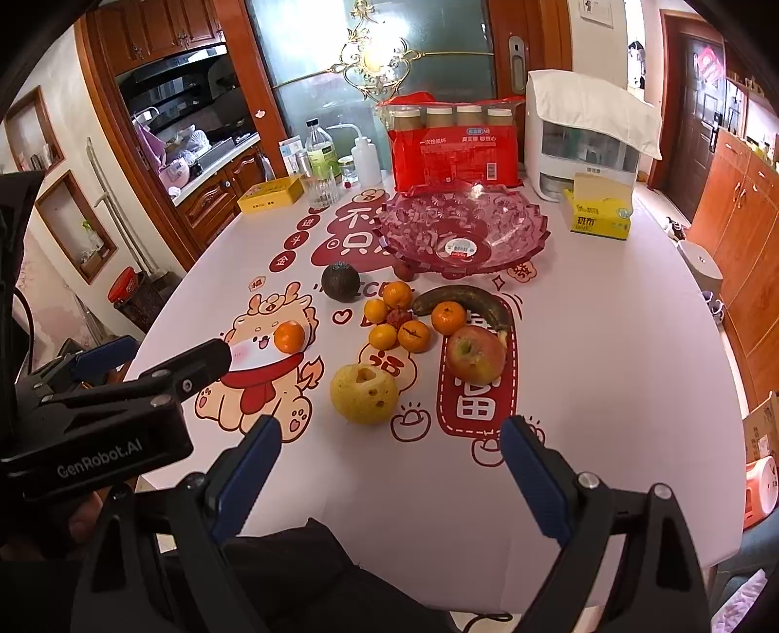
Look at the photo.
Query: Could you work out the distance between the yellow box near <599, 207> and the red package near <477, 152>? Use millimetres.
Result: 277
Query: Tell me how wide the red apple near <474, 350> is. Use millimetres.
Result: 67
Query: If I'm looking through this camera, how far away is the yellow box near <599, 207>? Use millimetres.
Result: 423
